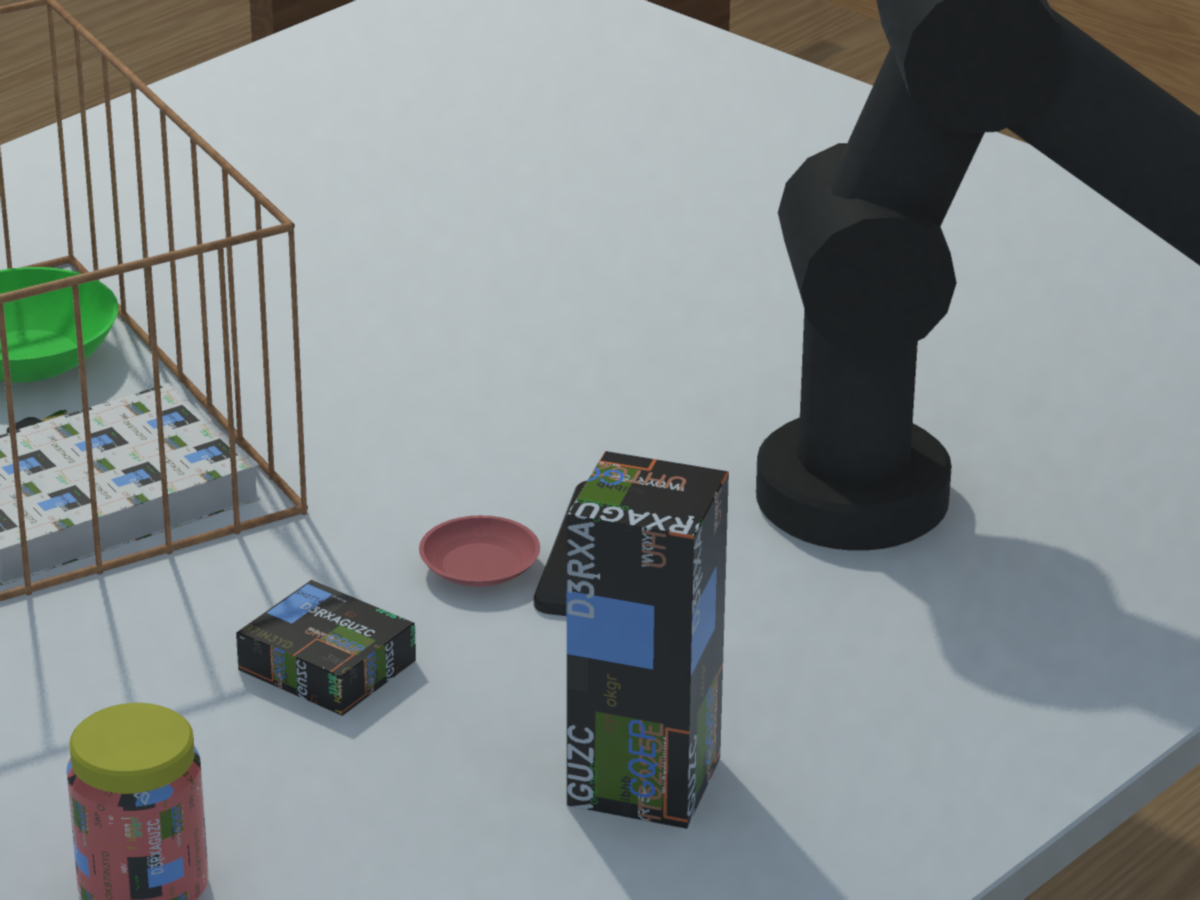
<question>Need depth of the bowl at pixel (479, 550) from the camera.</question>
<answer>Depth: 7.1 feet.</answer>
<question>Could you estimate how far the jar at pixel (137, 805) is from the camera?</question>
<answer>5.9 feet or so.</answer>
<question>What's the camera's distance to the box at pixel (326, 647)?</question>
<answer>6.6 feet or so.</answer>
